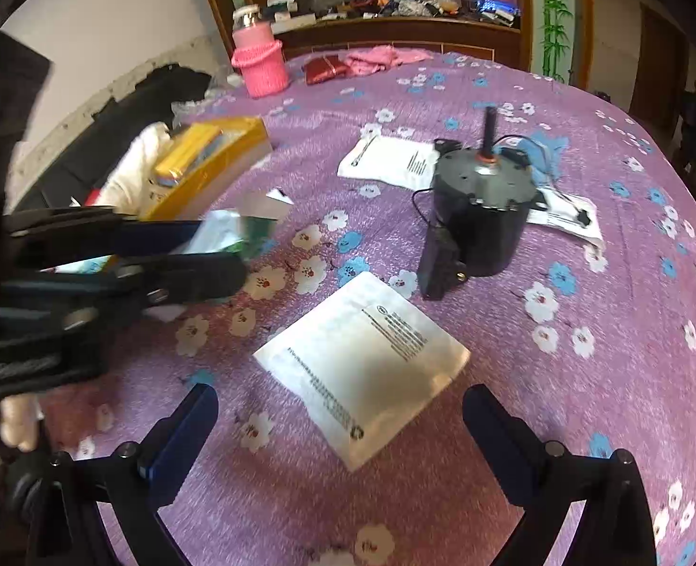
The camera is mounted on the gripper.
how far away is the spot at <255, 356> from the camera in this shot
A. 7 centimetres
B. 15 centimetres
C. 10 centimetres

B. 15 centimetres

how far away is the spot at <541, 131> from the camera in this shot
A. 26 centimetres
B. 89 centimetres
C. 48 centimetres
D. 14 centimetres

A. 26 centimetres

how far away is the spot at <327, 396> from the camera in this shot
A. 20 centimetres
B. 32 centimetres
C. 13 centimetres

C. 13 centimetres

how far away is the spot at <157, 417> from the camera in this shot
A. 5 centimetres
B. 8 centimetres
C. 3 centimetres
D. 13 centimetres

D. 13 centimetres

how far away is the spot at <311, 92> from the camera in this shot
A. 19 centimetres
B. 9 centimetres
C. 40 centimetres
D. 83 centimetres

C. 40 centimetres

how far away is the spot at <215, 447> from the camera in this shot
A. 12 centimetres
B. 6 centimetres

A. 12 centimetres

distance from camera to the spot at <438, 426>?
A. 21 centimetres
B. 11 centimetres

B. 11 centimetres

